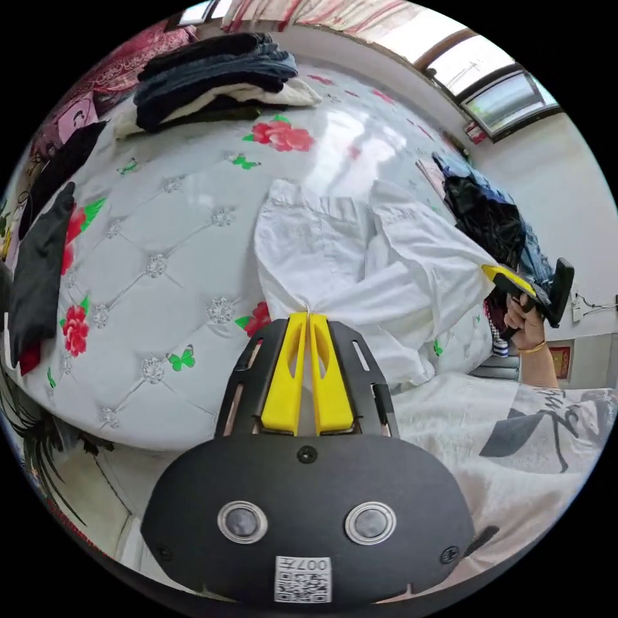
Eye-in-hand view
Comparing pixel 468,338 and the flowered bed at pixel 161,244, the smaller distance from the camera belongs to the flowered bed at pixel 161,244.
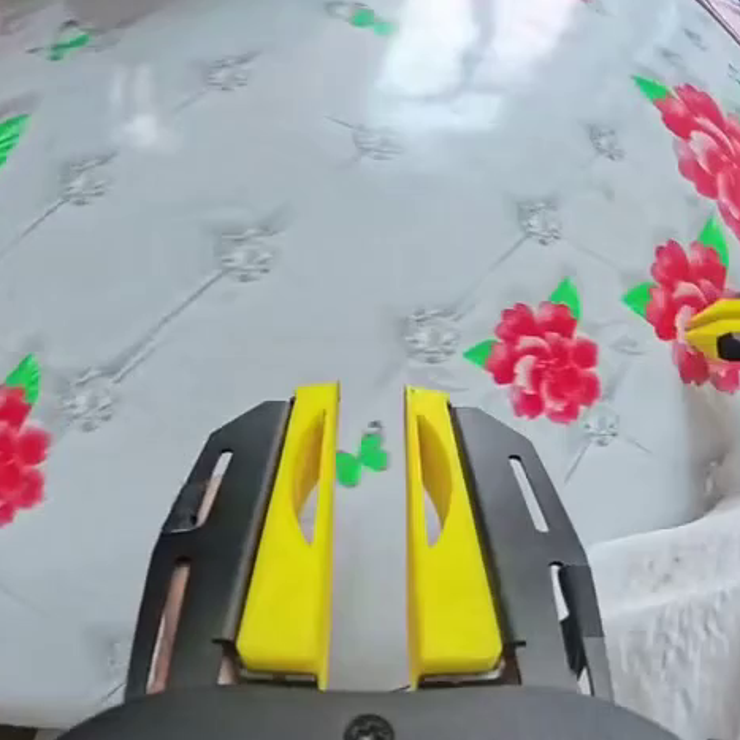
Comparing pixel 642,129 and the bed at pixel 279,140, the smaller distance from the camera belongs to the bed at pixel 279,140.
